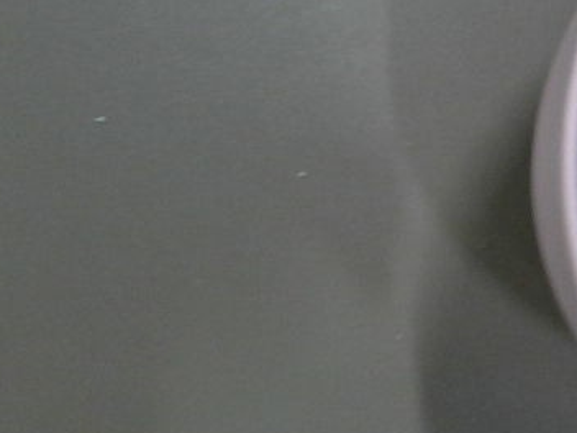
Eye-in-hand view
**Question:** Point [102, 123] — depth?
**Answer:** 0.263 m

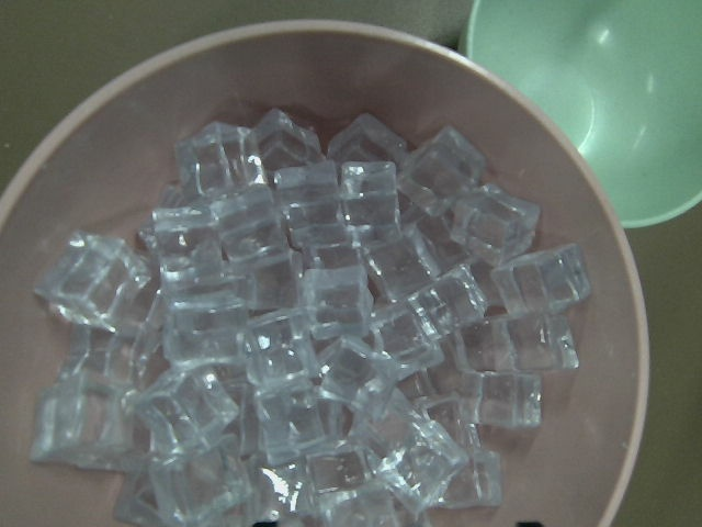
**Question:** Point [361, 452] — depth?
**Answer:** 0.183 m

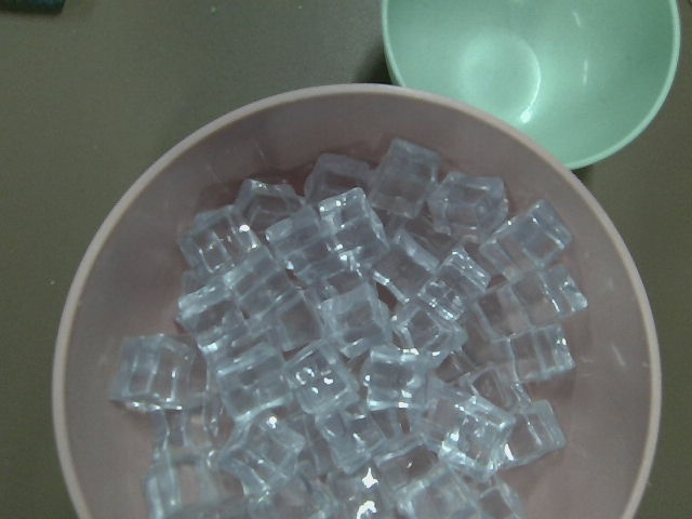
**Question:** Point [547, 38] — depth?
**Answer:** 0.270 m

